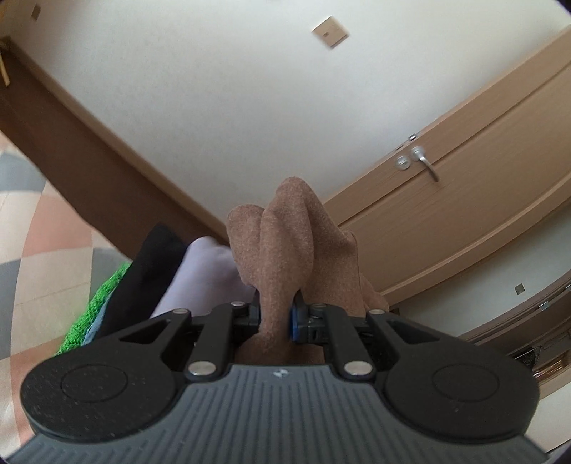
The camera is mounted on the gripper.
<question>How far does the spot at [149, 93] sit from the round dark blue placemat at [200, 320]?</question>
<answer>Not in this picture.</answer>
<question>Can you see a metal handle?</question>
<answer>Yes.</answer>
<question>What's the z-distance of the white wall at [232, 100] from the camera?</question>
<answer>91.7 cm.</answer>
